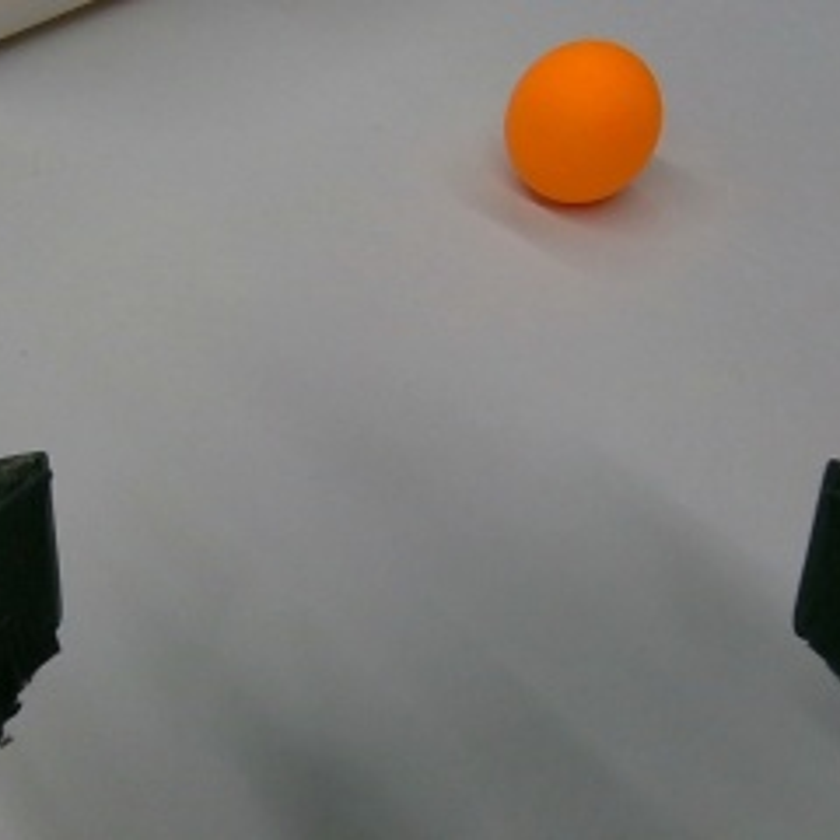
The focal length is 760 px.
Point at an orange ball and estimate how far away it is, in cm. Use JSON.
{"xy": [582, 117], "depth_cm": 18.7}
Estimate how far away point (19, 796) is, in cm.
12.5
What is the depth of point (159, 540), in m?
0.153
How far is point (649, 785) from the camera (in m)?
0.122
